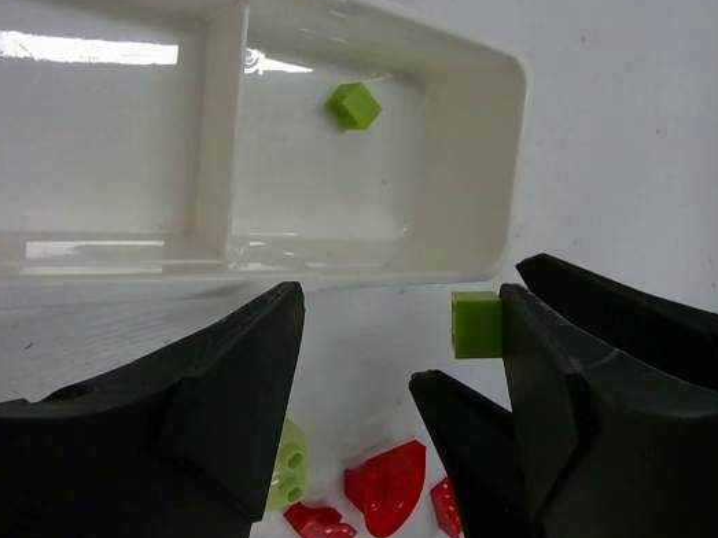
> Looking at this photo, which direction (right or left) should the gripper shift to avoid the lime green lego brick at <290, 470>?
right
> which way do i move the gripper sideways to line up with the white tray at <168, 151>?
left
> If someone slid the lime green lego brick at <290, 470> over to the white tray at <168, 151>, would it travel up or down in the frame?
up
